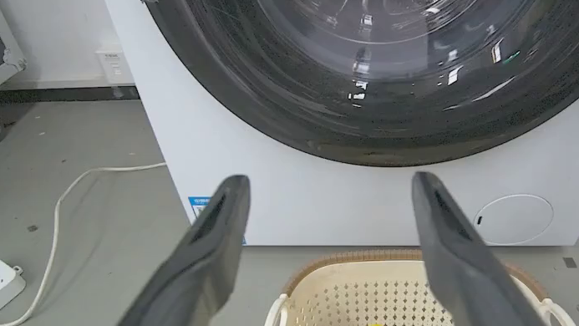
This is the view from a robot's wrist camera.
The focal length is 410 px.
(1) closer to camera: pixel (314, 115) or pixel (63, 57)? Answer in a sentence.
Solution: I'd say pixel (314, 115).
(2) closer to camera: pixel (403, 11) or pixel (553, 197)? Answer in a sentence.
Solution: I'd say pixel (403, 11).
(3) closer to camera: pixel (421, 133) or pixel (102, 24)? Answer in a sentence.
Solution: I'd say pixel (421, 133).
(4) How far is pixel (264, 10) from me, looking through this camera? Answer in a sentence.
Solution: It's roughly 45 cm from the lens.
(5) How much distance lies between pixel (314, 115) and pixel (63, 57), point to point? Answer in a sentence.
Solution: The distance is about 102 cm.
